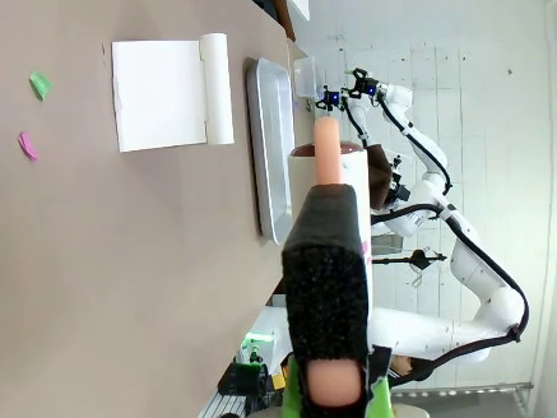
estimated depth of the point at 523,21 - 333 cm
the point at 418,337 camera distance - 102 cm
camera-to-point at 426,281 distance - 391 cm
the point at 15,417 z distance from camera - 25 cm
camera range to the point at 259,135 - 82 cm
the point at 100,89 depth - 37 cm
